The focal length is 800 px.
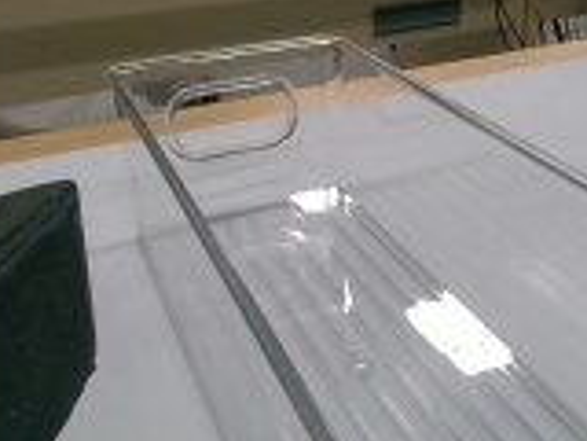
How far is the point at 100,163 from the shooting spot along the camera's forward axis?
43.0 cm

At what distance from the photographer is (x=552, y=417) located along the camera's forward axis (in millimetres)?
232

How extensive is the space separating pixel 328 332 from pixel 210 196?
0.100 metres

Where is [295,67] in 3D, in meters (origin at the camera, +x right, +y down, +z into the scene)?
(0.001, -0.064, 0.330)

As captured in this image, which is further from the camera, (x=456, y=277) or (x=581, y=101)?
(x=581, y=101)

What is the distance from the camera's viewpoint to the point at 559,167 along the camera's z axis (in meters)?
0.205

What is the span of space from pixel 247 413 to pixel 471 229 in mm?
101

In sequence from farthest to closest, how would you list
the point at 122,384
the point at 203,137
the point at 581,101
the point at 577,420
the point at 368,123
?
the point at 581,101 → the point at 203,137 → the point at 368,123 → the point at 122,384 → the point at 577,420

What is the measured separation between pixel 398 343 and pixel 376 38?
4.724 ft

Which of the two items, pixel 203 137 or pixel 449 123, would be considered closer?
pixel 449 123

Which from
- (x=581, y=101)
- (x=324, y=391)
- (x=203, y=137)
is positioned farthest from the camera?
(x=581, y=101)

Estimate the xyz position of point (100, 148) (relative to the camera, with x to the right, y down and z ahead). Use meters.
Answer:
(-0.104, -0.040, 0.448)

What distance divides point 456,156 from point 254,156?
0.386ft

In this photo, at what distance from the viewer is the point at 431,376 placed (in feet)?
0.819

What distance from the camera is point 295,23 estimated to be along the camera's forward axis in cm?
155.7

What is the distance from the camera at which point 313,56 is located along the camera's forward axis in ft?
1.079

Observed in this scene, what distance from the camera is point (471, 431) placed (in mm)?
228

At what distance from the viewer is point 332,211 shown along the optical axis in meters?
0.354

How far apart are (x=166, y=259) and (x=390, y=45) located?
145.6 cm

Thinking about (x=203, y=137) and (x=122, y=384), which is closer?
(x=122, y=384)

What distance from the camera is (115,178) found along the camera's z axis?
41.1cm

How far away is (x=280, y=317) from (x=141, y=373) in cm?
5.0

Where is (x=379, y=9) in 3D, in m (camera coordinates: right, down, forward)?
(0.179, -0.434, 1.604)
